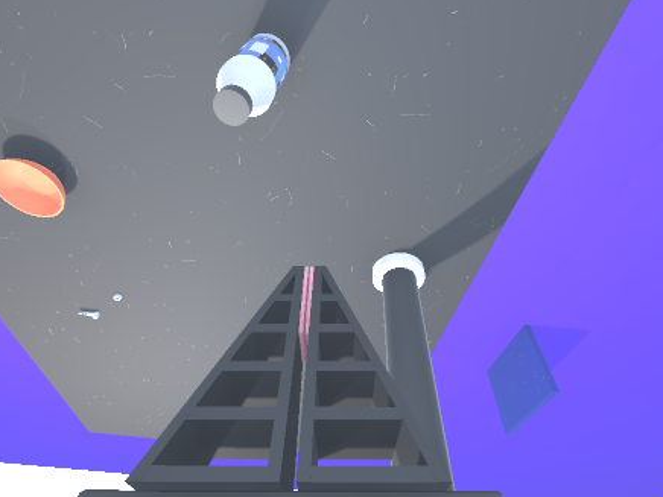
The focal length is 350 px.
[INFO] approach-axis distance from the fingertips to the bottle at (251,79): 9.2 inches
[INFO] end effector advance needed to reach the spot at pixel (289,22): 14.2 inches
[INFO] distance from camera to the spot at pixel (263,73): 12.5 inches
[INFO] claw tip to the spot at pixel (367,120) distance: 14.5 inches
